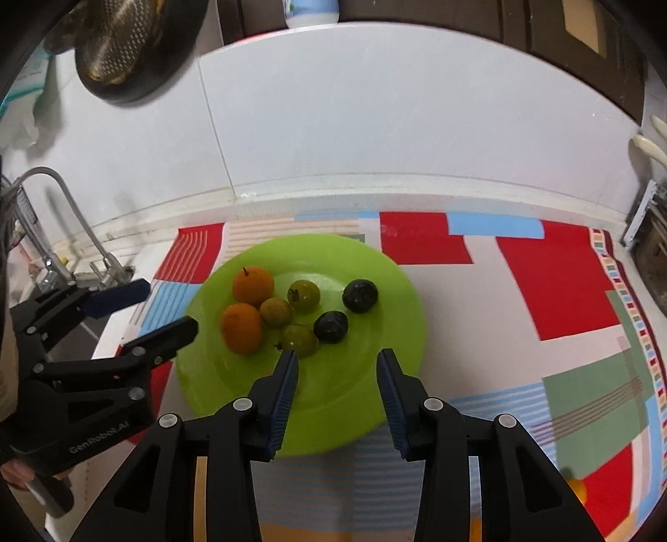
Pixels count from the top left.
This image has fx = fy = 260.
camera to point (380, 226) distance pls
29.0 centimeters.
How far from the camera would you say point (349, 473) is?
14.1 centimeters.
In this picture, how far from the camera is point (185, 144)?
24.8 centimeters.
